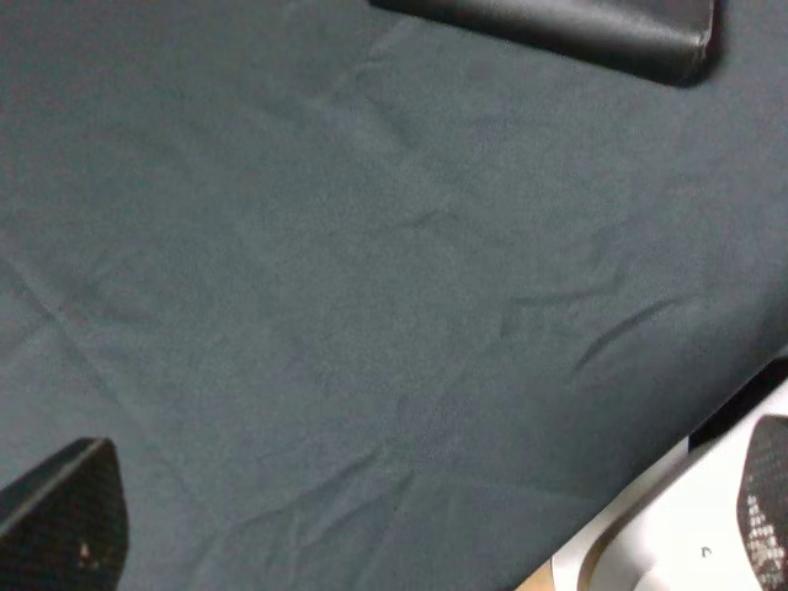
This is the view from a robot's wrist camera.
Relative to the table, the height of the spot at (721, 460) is 15 millimeters.
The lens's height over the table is 377 millimeters.
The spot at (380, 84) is 0 millimeters above the table.
